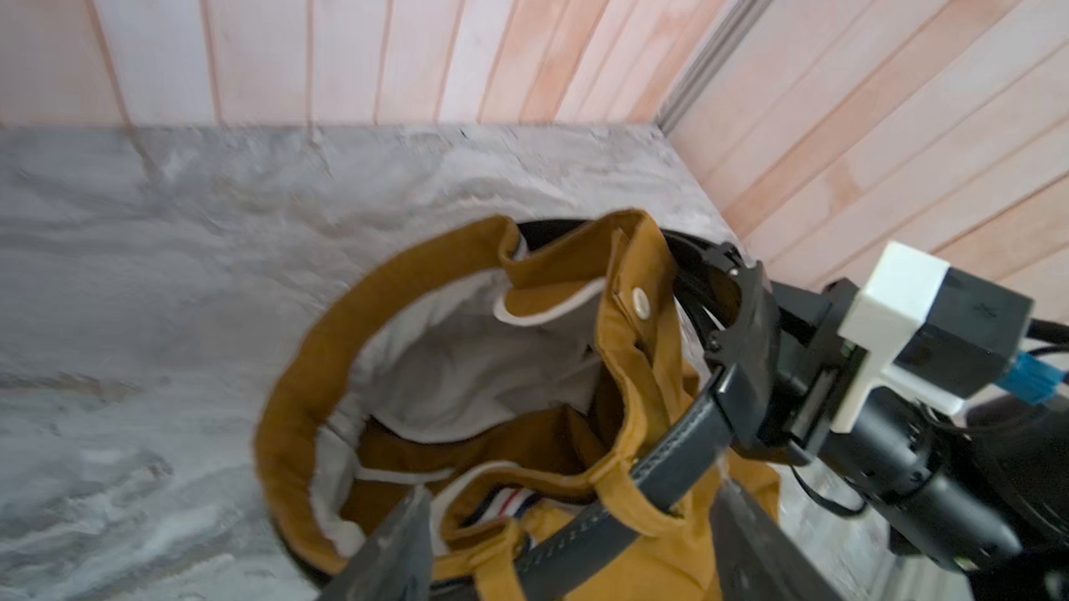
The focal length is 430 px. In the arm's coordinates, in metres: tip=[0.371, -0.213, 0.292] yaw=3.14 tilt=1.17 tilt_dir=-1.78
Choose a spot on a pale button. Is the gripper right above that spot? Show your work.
Pale button: pixel (643, 311)
Where the gripper would land: (393, 572)
Offset right in the image: about 0.060 m
Offset up in the image: about 0.086 m
Image right, in the arm's axes = (cos(yaw), sin(yaw)) = (cos(3.14), sin(3.14)) = (-1.000, 0.002)
Image up, in the arm's axes = (-sin(yaw), cos(yaw)) = (-0.002, -1.000)
Move = offset right * image right + offset up * image up = 0.060 * (-1.000, 0.002) + 0.086 * (-0.002, -1.000) = (-0.060, -0.086) m
New position = tip + move = (0.371, -0.213) + (-0.060, -0.086) = (0.311, -0.299) m
Distance to move = sqrt((-0.060)^2 + (-0.086)^2) = 0.105 m
Lined up (within 0.02 m)? 0.105 >= 0.02, so no
